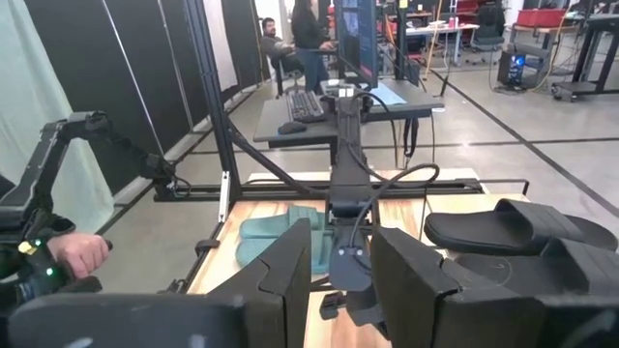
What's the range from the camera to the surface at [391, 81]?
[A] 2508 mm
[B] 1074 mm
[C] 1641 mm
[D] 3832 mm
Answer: [C] 1641 mm
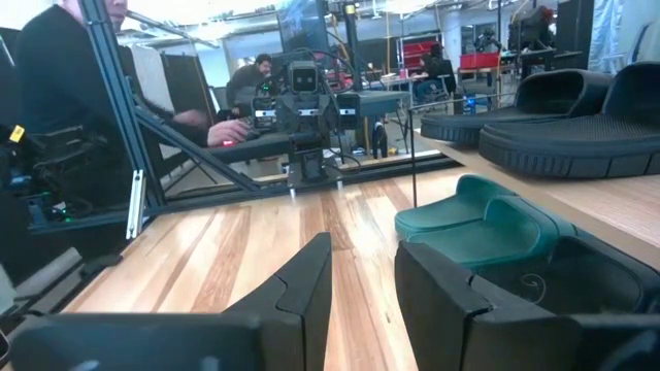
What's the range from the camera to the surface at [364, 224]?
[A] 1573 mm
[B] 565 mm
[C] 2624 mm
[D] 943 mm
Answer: [B] 565 mm
